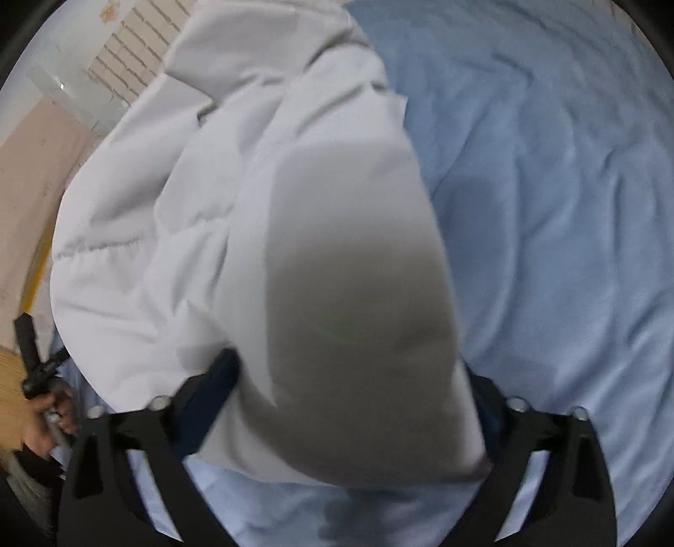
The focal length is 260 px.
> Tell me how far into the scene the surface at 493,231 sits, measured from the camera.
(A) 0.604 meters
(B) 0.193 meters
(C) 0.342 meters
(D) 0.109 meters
D
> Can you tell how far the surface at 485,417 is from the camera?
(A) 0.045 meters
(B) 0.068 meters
B
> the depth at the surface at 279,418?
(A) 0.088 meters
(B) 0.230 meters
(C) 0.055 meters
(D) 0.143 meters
A
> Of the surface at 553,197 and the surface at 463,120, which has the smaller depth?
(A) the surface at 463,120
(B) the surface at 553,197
B
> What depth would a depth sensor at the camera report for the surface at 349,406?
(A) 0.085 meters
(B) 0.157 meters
A
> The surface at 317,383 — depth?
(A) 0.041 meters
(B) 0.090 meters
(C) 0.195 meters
B
